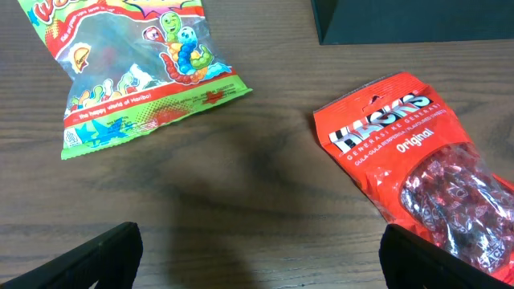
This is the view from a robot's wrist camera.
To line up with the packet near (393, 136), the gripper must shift right.
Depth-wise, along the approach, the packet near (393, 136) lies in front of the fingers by 99 millimetres.
